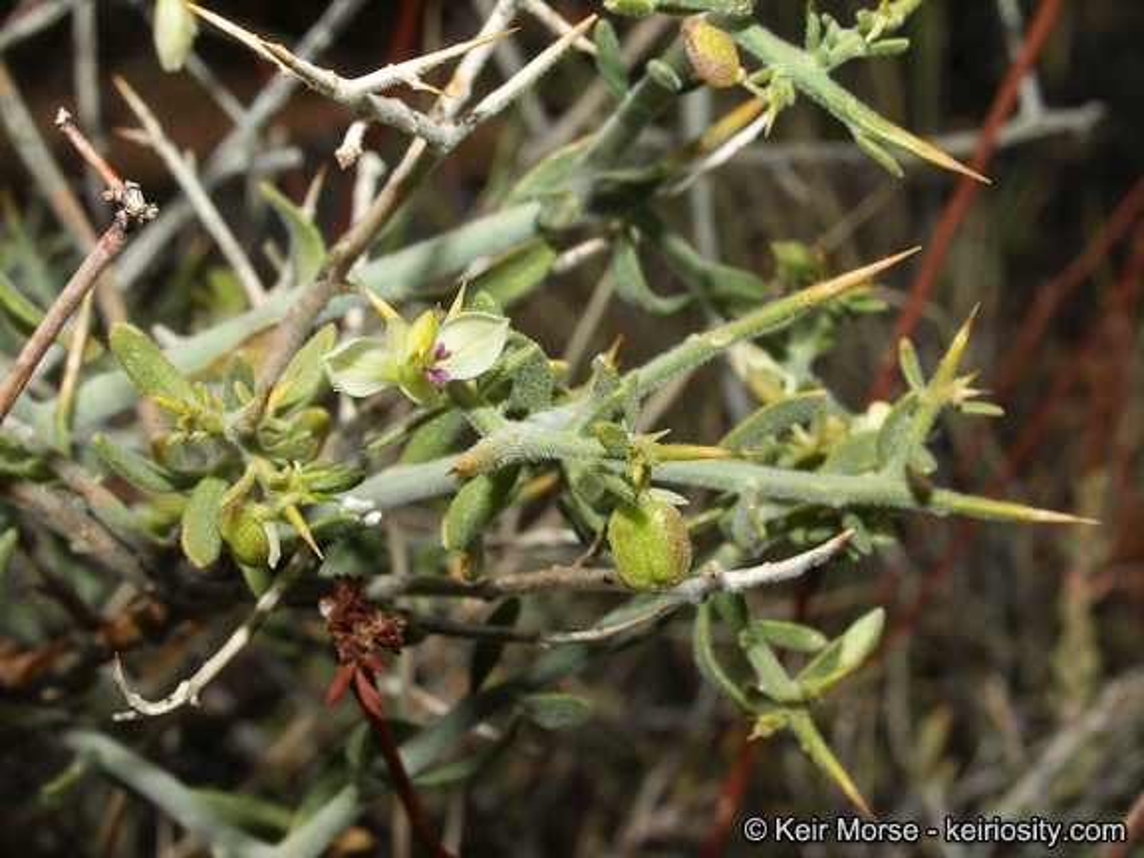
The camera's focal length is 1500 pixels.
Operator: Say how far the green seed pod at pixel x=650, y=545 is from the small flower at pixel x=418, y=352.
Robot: 0.5 inches
